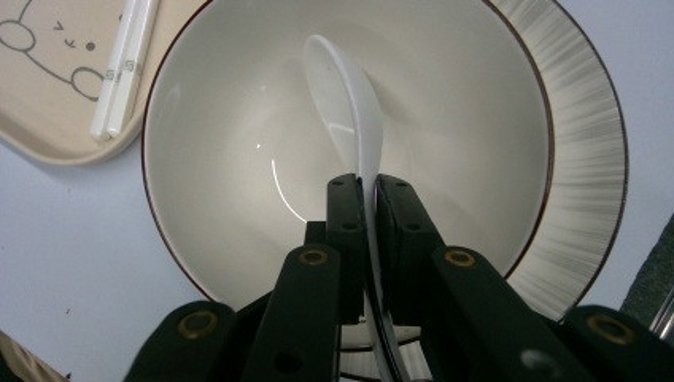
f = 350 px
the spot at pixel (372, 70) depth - 167 mm
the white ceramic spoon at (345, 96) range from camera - 139 mm
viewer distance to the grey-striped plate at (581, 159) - 147 mm
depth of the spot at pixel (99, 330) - 164 mm
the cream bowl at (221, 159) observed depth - 161 mm
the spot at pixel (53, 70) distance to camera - 174 mm
